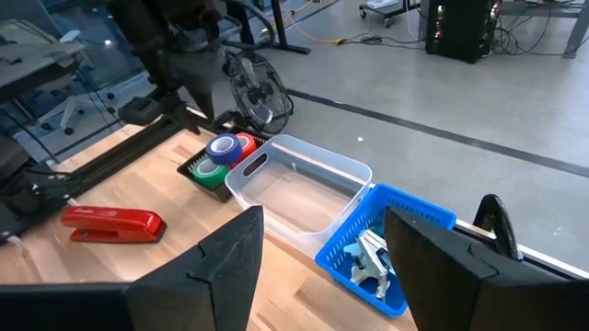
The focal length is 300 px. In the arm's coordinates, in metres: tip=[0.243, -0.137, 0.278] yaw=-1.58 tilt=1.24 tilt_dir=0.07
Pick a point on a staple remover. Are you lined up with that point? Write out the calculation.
Staple remover: at (368, 257)
Going straight down, the gripper lands: below the image
Offset right in the image ≈ 0.020 m
Offset up in the image ≈ 0.134 m
Image right, in the arm's axes = (cos(yaw), sin(yaw)) = (cos(-1.58), sin(-1.58)) = (-0.009, -1.000)
Image up, in the arm's axes = (-sin(yaw), cos(yaw)) = (1.000, -0.009)
Move = offset right × image right + offset up × image up = 0.020 × (-0.009, -1.000) + 0.134 × (1.000, -0.009) = (0.134, -0.021) m
Target = tip + move = (0.243, -0.137) + (0.134, -0.021) = (0.377, -0.158) m
Length of the move = √(0.134² + (-0.021)²) = 0.136 m
Lined up (within 0.02 m)? 0.136 ≥ 0.02, so no
